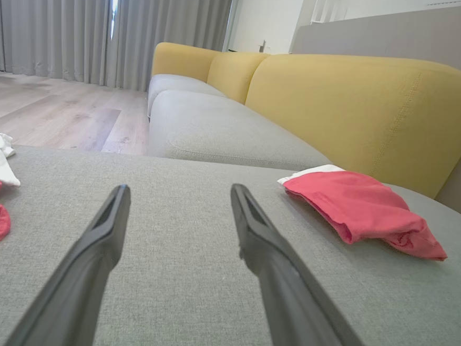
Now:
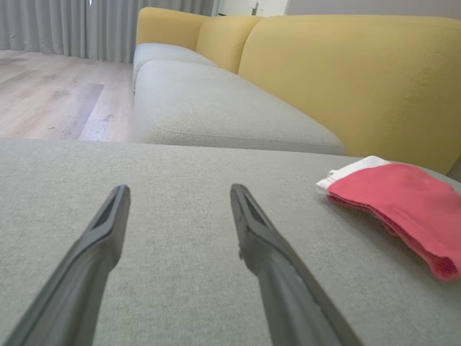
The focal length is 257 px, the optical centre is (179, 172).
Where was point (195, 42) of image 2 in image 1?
[206, 74]
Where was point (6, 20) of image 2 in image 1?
[33, 49]
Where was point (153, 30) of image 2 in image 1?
[168, 63]
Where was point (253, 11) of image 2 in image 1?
[261, 49]
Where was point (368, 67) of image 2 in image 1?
[358, 101]
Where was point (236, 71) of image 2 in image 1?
[244, 102]
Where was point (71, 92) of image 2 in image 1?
[91, 116]
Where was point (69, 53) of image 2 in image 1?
[89, 81]
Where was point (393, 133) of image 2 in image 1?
[381, 158]
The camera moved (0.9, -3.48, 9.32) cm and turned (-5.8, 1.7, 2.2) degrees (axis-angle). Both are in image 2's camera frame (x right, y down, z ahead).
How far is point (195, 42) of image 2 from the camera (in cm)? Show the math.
Same point in image 1: (206, 74)
Lens distortion: small
Without the rotation = (206, 74) rotated by (5.8, -1.7, -2.2) degrees = (195, 42)
Shift in x = 195 - 195 = 0 px, too small to triangulate
Depth by eye ≈ 257.6 cm
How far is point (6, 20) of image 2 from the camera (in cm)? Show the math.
Same point in image 1: (33, 49)
Lens distortion: too large to triangulate
Depth by eye ≈ 301.0 cm
